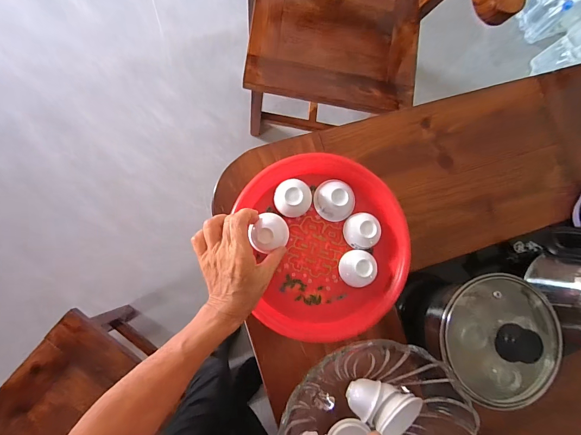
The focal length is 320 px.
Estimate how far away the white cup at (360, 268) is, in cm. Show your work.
Edge pixels: (337, 268), (377, 268)
Actual size ≈ 5.7 cm
Size in pixels = 377 − 337 = 40 px
Depth = focal length × actual size ÷ size in pixels = 320 × 5.7 ÷ 40 = 45.6 cm
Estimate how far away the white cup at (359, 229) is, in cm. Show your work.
Edge pixels: (342, 230), (381, 231)
Actual size ≈ 5.7 cm
Size in pixels = √((381 − 342)² + (231 − 230)²) = 39 px
Depth = focal length × actual size ÷ size in pixels = 320 × 5.7 ÷ 39 = 46.8 cm
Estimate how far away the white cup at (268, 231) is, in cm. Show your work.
Edge pixels: (267, 212), (267, 254)
Actual size ≈ 5.3 cm
Size in pixels = 254 − 212 = 42 px
Depth = focal length × actual size ÷ size in pixels = 320 × 5.3 ÷ 42 = 40.4 cm
